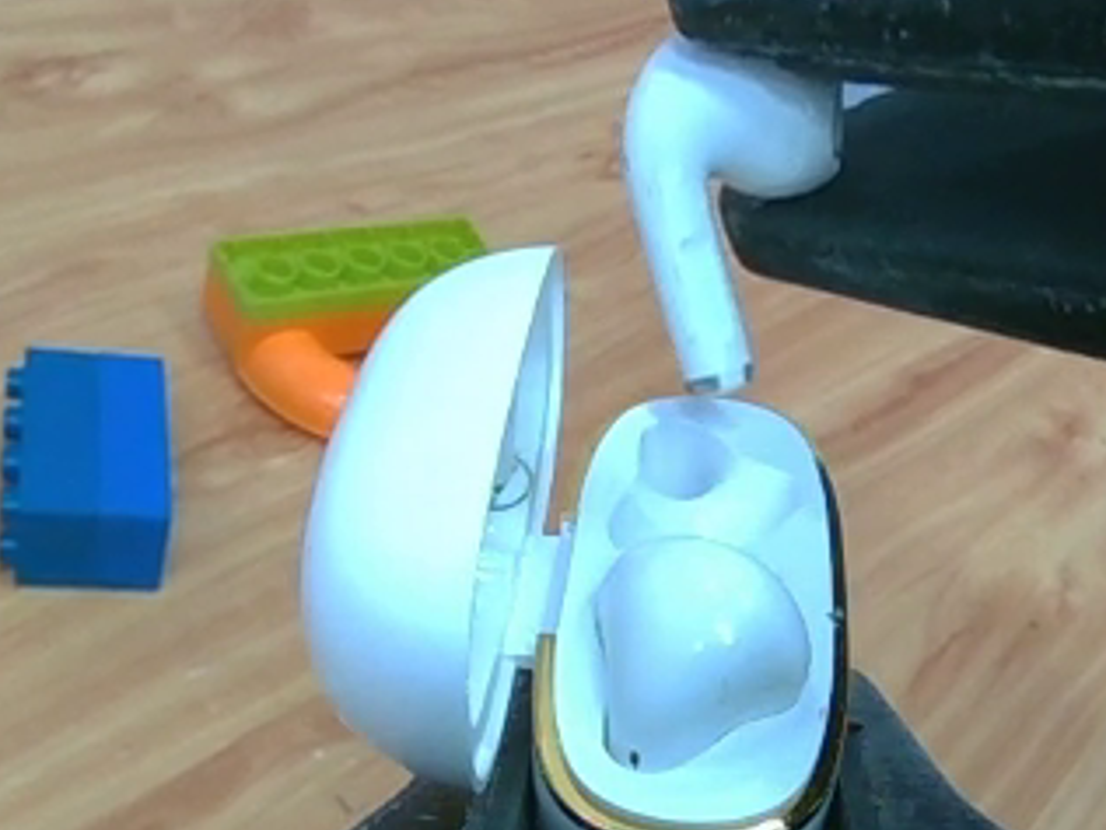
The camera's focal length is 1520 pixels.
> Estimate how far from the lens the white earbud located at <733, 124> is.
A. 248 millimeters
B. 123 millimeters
B
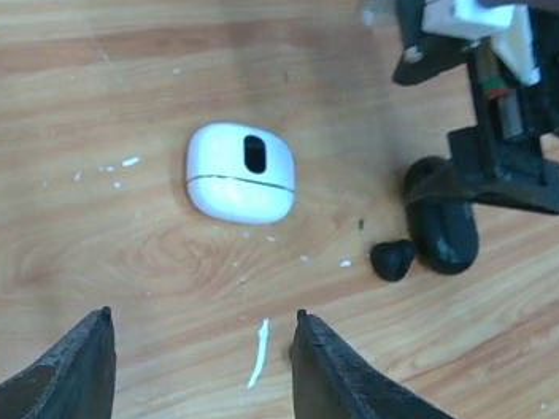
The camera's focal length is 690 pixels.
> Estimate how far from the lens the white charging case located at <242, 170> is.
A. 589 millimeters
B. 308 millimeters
B
